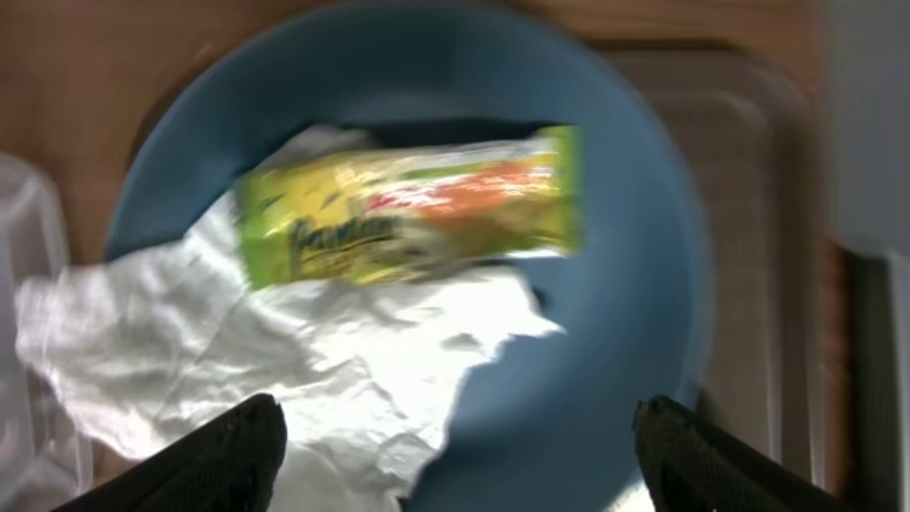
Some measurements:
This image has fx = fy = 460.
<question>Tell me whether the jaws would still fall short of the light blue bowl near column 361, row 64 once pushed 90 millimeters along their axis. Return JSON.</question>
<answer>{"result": true}</answer>
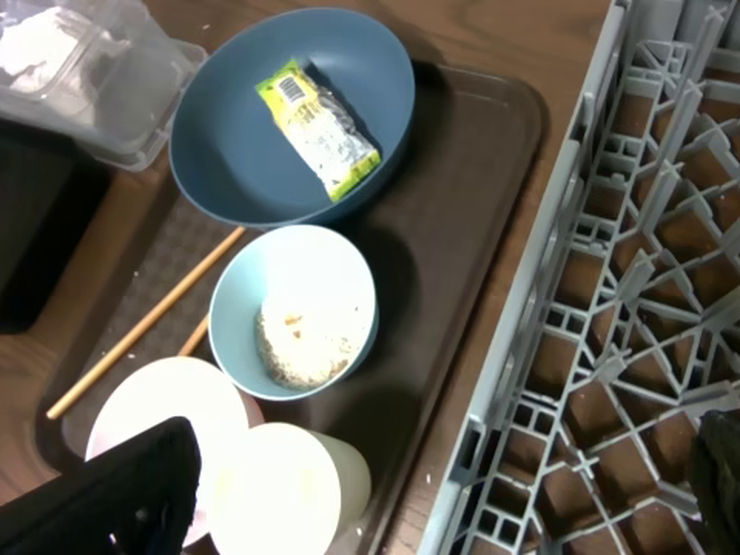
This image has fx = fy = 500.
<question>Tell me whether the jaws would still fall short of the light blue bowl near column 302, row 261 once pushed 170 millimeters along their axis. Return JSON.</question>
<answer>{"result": true}</answer>
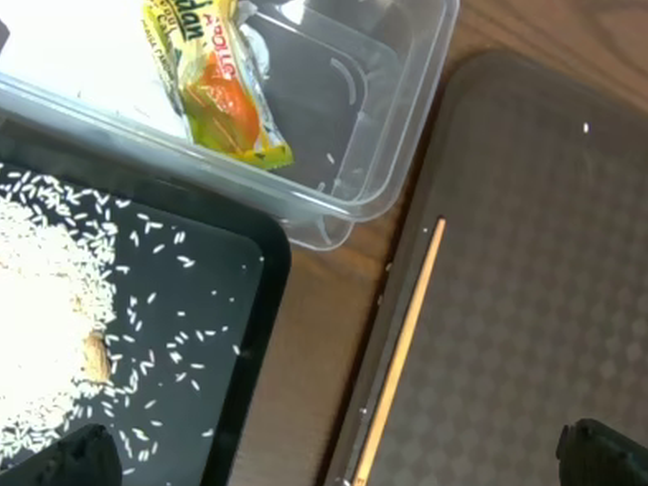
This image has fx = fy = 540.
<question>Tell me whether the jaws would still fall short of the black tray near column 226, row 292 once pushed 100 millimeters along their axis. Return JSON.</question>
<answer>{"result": true}</answer>
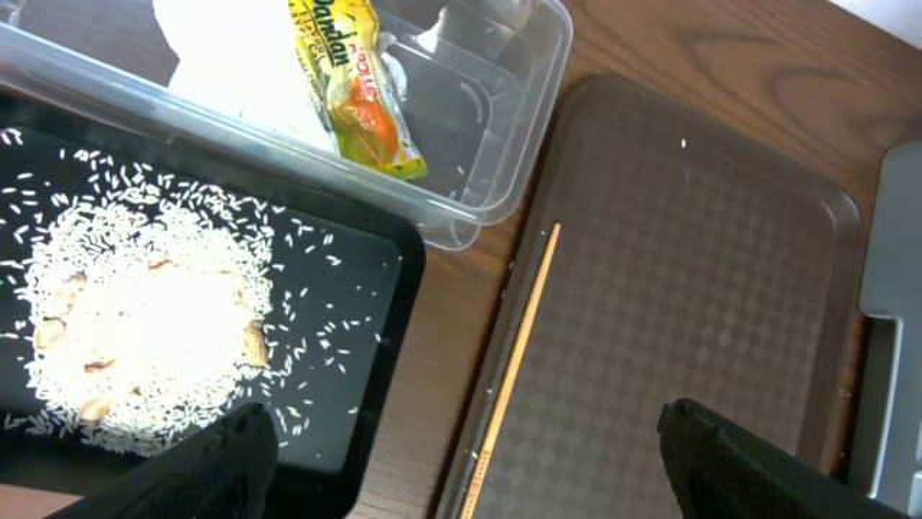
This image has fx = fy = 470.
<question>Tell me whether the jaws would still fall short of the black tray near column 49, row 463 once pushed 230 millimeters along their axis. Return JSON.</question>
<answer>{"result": false}</answer>
